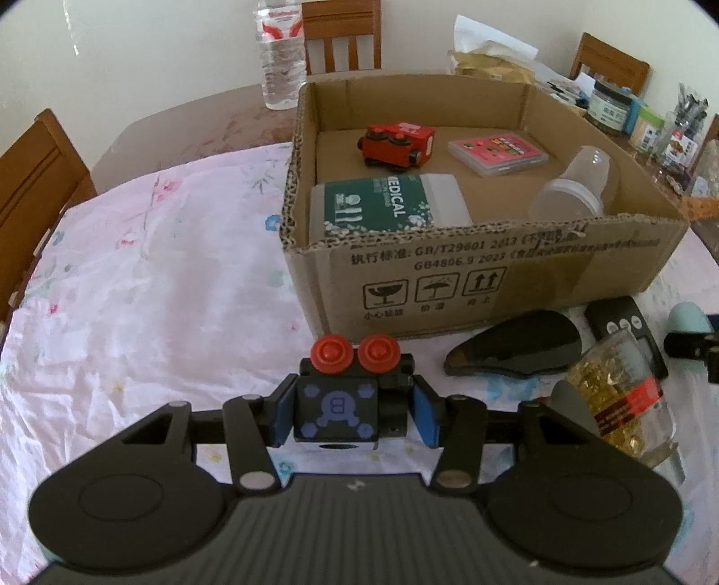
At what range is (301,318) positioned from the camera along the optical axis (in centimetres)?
19.1

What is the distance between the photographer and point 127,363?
0.17 m

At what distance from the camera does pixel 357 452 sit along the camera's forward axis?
145 mm

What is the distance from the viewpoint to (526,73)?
0.36m

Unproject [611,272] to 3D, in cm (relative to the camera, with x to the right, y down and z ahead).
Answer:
(15.1, -1.8, 15.5)

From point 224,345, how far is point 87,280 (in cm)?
16.4

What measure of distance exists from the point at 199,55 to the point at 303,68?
0.85 m

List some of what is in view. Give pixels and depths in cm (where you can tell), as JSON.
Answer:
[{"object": "green-labelled bottle", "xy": [382, 205], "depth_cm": 16.3}, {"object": "water bottle", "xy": [279, 54]}, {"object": "cardboard box", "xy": [494, 266], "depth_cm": 13.9}, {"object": "black curved case", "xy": [516, 344], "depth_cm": 16.4}, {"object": "red toy truck", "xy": [398, 144], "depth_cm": 23.5}, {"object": "pink card case", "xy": [499, 155], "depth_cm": 25.1}]

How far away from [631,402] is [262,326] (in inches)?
7.85

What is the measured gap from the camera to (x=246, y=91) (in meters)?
0.46

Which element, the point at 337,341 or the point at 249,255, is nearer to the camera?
the point at 337,341

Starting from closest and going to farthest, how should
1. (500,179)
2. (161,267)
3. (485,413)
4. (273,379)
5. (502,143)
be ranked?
(485,413), (273,379), (161,267), (500,179), (502,143)

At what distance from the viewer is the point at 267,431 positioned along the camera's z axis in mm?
96

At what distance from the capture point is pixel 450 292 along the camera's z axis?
151mm

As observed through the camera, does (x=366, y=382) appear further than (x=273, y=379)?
No

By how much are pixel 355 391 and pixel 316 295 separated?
0.04 metres

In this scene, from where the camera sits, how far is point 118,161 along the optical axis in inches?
14.24

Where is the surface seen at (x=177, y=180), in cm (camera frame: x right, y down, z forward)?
(-18.1, -12.4, 28.8)
